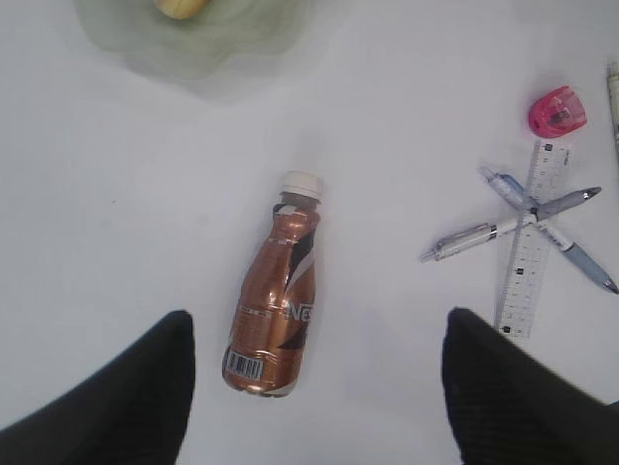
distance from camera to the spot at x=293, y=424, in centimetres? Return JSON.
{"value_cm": 40.6}
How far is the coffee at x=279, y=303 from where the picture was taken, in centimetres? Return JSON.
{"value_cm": 35.1}
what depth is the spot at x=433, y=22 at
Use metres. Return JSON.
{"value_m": 0.413}
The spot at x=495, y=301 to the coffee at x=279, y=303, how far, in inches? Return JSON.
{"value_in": 7.3}
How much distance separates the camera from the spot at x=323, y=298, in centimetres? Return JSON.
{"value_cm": 40.8}
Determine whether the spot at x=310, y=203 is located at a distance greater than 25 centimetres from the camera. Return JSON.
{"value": true}
